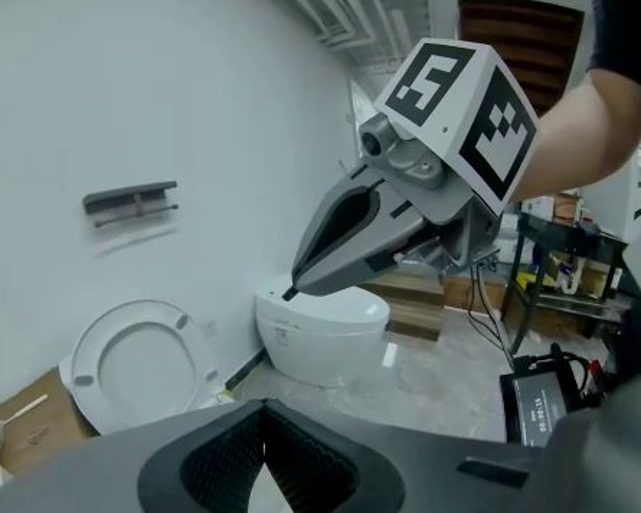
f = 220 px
Operator: The spot at pixel [332, 167]: how much farther than the raised lid at [137, 365]?
1. 174 centimeters
2. 248 centimeters
3. 122 centimeters
Robot: 1
Operator: The spot at pixel [314, 379] — depth?
1. 198 centimeters
2. 58 centimeters
3. 365 centimeters
4. 107 centimeters
Robot: 4
Operator: From the camera's point of view, which is nearer: the spot at pixel [257, 130] or the spot at pixel [110, 360]?
1. the spot at pixel [110, 360]
2. the spot at pixel [257, 130]
Robot: 1
Operator: In this picture, how far from the camera is the spot at pixel [166, 130]?
1. 100 centimeters
2. 65 centimeters
Robot: 2
